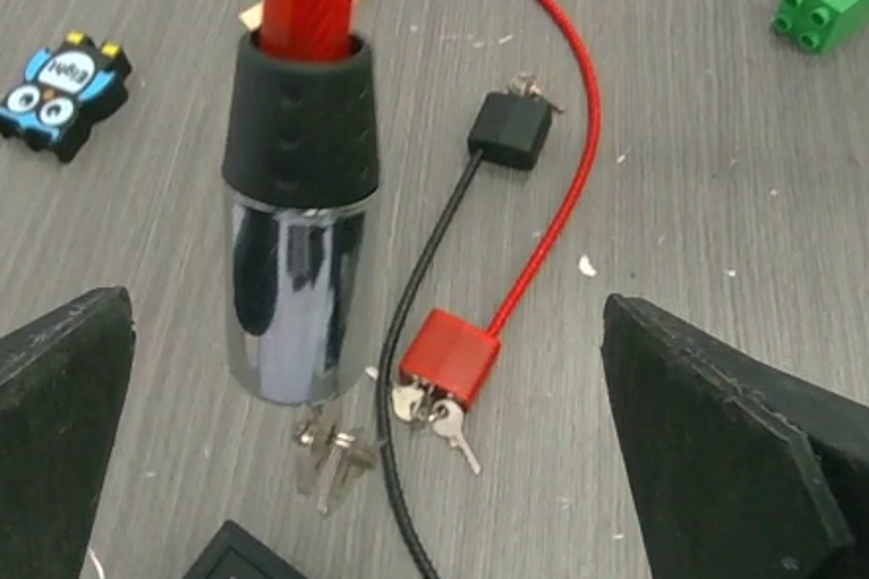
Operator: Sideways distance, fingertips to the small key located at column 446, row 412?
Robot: right: 3.1 cm
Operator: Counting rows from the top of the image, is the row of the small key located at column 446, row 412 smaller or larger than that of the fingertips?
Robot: larger
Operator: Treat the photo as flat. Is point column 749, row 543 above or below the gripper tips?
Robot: below
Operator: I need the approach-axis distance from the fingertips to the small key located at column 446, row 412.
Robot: 8.0 cm
